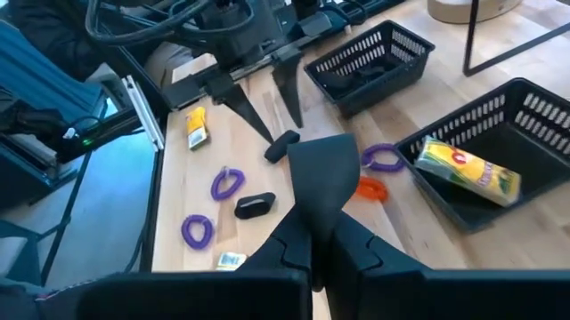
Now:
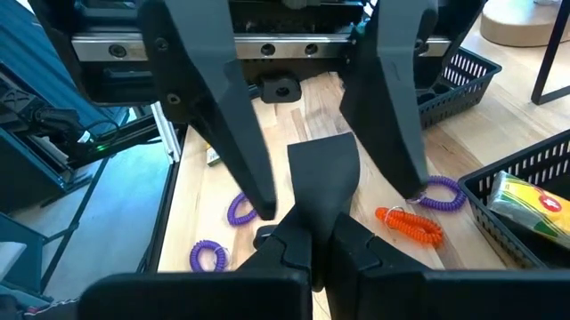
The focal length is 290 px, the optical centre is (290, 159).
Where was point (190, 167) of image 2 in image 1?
[174, 153]
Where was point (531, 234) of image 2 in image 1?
[446, 183]
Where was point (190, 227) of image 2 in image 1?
[179, 207]
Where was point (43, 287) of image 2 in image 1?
[43, 281]
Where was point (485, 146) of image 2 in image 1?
[424, 115]
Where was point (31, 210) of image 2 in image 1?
[19, 209]
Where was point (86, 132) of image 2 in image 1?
[71, 129]
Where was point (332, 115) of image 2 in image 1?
[298, 96]
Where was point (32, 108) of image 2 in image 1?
[15, 109]
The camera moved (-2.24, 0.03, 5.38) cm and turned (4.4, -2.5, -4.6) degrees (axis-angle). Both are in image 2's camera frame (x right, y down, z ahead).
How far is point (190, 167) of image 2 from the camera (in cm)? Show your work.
Match in image 1: (174, 153)
Lens distortion: small
Corrected for the turn = (174, 153) rotated by (-4.4, 2.5, 4.6) degrees = (188, 167)
Parallax in x = 188 − 190 = -2 px, too small to triangulate
Depth by eye ≈ 48.4 cm
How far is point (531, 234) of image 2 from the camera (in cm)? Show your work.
Match in image 1: (446, 183)
Lens distortion: small
Corrected for the turn = (446, 183) rotated by (-4.4, 2.5, 4.6) degrees = (461, 220)
Parallax in x = 461 − 531 = -70 px
Pixels from centre = 461 − 290 = 171 px
Depth = (focal length × move right − pixels from centre × move ahead) ÷ parallax = (290 × (-2.24) − 171 × 5.38) ÷ (-70) = (-649.6 − 919.98) ÷ (-70) = -1569.58 ÷ (-70) = 22.4 cm
